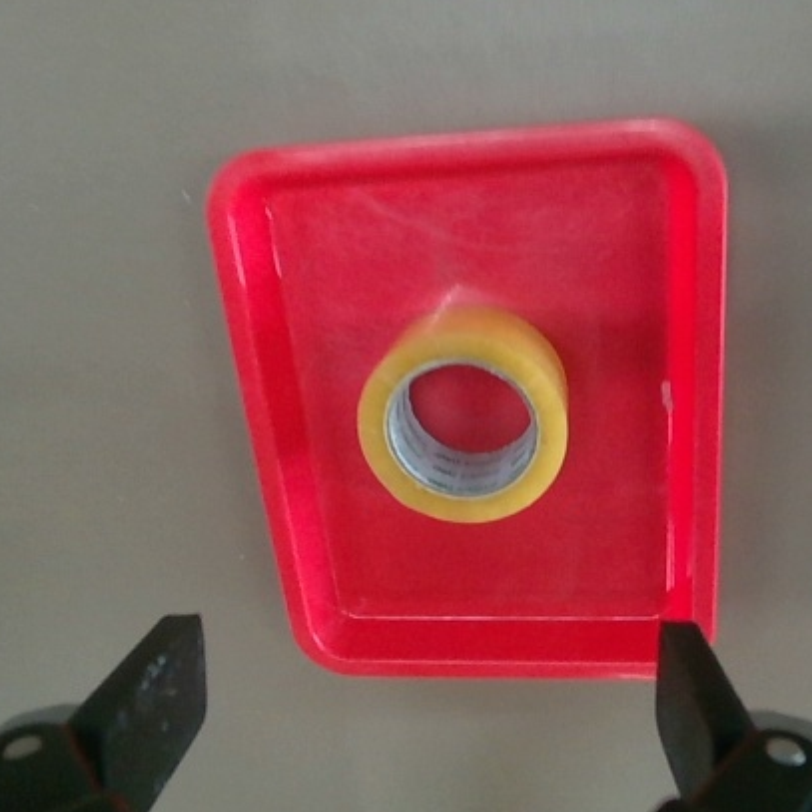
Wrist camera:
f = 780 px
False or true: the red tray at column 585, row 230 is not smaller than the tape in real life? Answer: true
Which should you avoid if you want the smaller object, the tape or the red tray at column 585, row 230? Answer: the red tray
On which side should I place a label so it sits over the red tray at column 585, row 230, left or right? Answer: right
